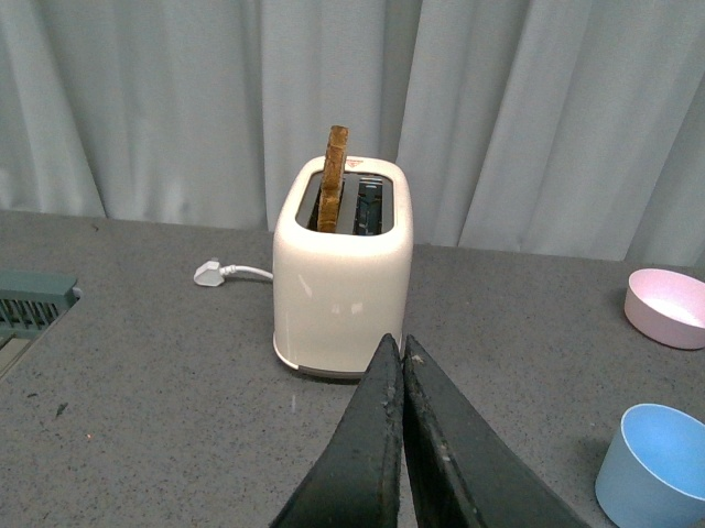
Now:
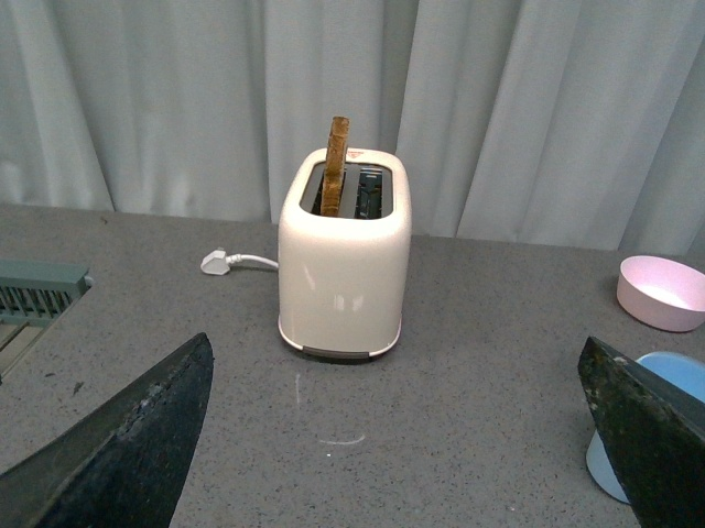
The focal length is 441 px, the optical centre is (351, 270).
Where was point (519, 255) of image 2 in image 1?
[523, 266]
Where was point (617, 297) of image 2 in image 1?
[624, 312]
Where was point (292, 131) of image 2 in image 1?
[289, 137]
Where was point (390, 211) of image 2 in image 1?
[391, 226]
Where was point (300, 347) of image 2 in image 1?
[295, 366]
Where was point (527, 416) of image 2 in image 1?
[533, 441]
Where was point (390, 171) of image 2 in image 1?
[391, 181]
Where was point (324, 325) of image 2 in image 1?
[321, 344]
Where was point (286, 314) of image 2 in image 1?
[282, 332]
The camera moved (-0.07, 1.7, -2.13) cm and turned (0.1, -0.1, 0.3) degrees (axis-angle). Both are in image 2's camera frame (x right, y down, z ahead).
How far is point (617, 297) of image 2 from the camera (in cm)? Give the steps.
In image 1: (624, 312)
Lens distortion: small
Corrected for the turn = (624, 312) rotated by (-0.1, 0.1, -0.3) degrees = (625, 311)
Shift in y = 311 − 297 = 14 px
Pixels from centre = 311 − 270 = 41 px
Depth = (focal length × move down − pixels from centre × move ahead) ÷ shift = (441 × 1.7 − 41 × (-2.13)) ÷ 14 = (749.7 − (-87.33)) ÷ 14 = 837.03 ÷ 14 = 59.8 cm
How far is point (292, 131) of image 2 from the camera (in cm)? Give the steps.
In image 1: (289, 137)
Lens distortion: small
Corrected for the turn = (289, 137) rotated by (-0.1, 0.1, -0.3) degrees = (289, 138)
Shift in y = 138 − 131 = 7 px, too small to triangulate
Depth ≈ 64.8 cm
